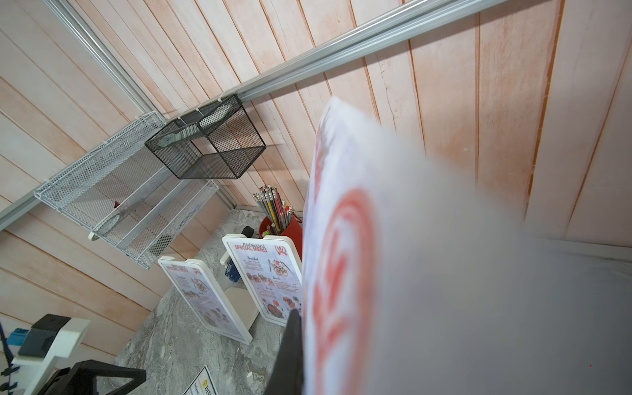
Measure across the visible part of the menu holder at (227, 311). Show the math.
Real size ≈ 25.0 cm
Edge pixels: (159, 263), (251, 325)
Size in the image = √((251 − 159)² + (325 − 263)²) = 111 px
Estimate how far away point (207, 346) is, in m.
0.548
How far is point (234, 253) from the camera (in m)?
0.432
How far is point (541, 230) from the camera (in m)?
0.378
